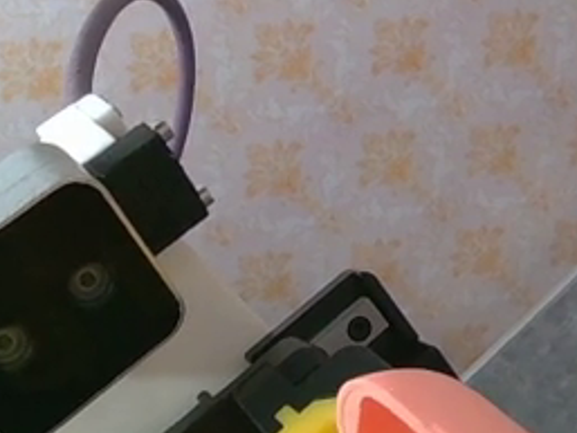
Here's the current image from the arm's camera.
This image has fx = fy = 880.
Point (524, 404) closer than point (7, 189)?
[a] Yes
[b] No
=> b
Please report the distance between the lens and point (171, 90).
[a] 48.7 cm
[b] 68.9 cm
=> b
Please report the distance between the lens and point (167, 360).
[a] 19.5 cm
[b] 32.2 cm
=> a
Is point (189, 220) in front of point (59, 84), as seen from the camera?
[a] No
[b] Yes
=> b
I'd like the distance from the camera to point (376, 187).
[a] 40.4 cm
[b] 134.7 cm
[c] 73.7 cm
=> c
